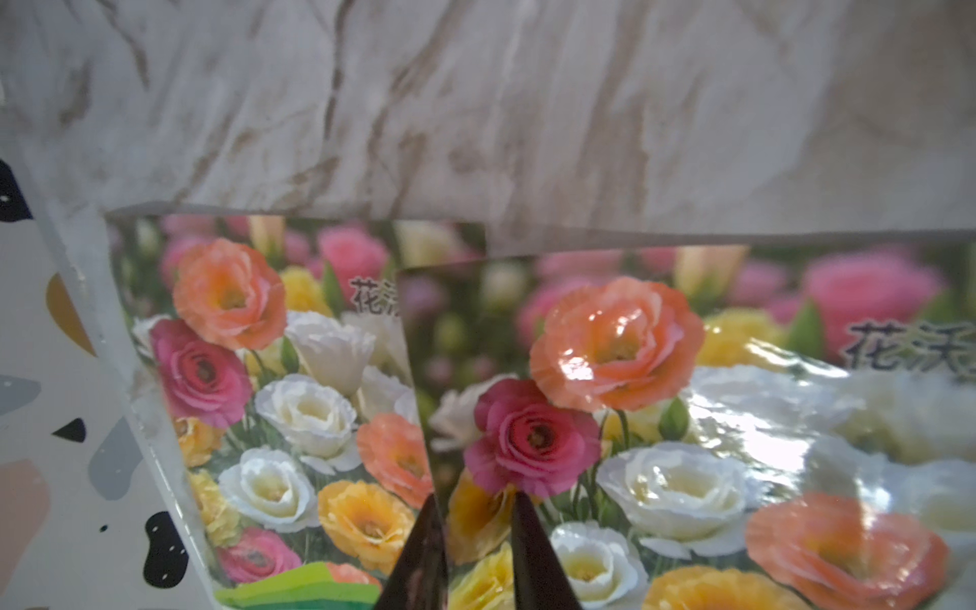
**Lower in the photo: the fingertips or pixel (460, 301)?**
the fingertips

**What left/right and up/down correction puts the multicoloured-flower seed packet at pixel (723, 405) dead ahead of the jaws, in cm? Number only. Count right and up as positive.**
(4.9, 4.2)

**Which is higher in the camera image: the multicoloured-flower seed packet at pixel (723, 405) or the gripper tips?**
the multicoloured-flower seed packet at pixel (723, 405)

